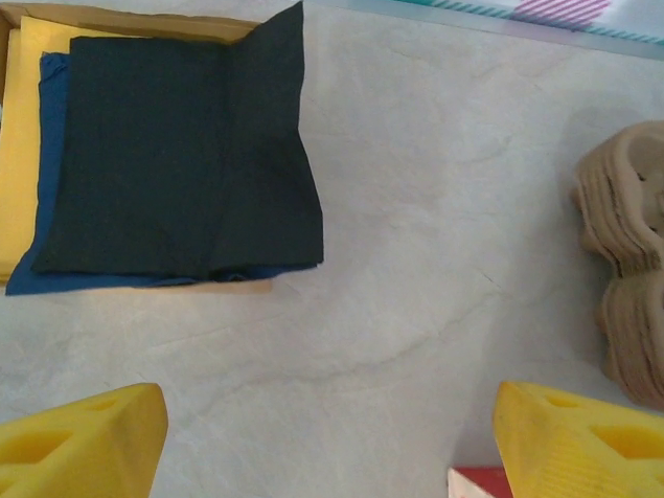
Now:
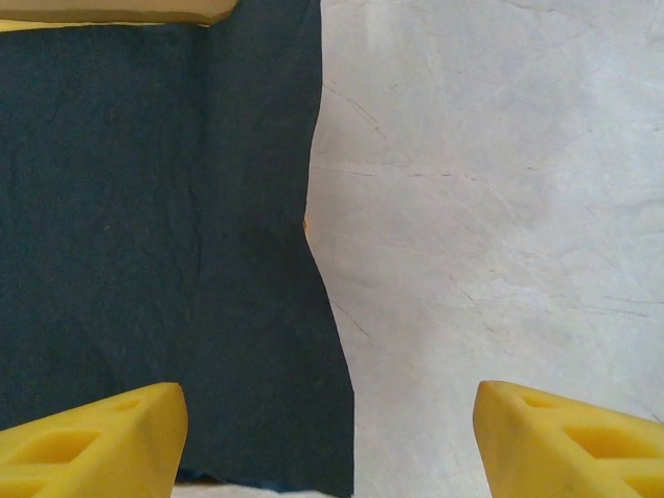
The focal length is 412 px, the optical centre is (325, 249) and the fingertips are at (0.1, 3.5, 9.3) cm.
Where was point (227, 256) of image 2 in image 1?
[243, 163]
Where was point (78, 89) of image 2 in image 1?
[146, 73]
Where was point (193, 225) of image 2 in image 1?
[219, 153]
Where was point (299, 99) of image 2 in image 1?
[292, 76]
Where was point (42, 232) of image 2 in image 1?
[118, 156]
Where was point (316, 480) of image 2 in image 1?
[303, 256]
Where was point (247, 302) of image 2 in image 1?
[258, 181]
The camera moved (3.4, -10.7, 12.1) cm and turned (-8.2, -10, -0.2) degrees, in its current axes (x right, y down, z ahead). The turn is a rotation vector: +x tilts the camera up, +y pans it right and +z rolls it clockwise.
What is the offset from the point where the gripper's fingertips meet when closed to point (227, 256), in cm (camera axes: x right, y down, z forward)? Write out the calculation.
In image 1: (243, 163)
Lens distortion: small
Without the rotation = (243, 163) rotated by (8.2, 10, 0.2) degrees = (315, 101)
Parallax in y = 101 − 256 = -155 px
Pixels from centre = 101 − 249 = -148 px
Depth = (focal length × move down − pixels from centre × move ahead) ÷ parallax = (412 × (-10.7) − (-148) × 12.1) ÷ (-155) = (-4408.4 − (-1790.8)) ÷ (-155) = -2617.6 ÷ (-155) = 16.9 cm
Right of the camera = (x − centre x) × depth ÷ focal length = (227 − 325) × 16.9 ÷ 412 = -4.0 cm
Down from the camera = (y − centre y) × depth ÷ focal length = (256 − 249) × 16.9 ÷ 412 = 0.3 cm
Offset = (right, down, depth) − fingertips = (-4.0, 0.3, 16.9) − (0.1, 3.5, 9.3) = (-4.1, -3.2, 7.6) cm
Between the fingers? no
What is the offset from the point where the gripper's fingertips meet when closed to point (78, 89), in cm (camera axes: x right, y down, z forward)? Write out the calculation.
In image 1: (146, 73)
Lens distortion: small
Without the rotation = (146, 73) rotated by (8.2, 10, 0.2) degrees = (217, 11)
Parallax in x = 217 − 78 = 139 px
Pixels from centre = 217 − 325 = -108 px
Depth = (focal length × move right − pixels from centre × move ahead) ÷ parallax = (412 × 3.4 − (-108) × 12.1) ÷ 139 = (1400.8 − (-1306.8)) ÷ 139 = 2707.6 ÷ 139 = 19.5 cm
Right of the camera ≈ -11.8 cm
Down from the camera ≈ -7.7 cm
Offset = (right, down, depth) − fingertips = (-11.8, -7.7, 19.5) − (0.1, 3.5, 9.3) = (-11.9, -11.2, 10.2) cm
Between the fingers? no
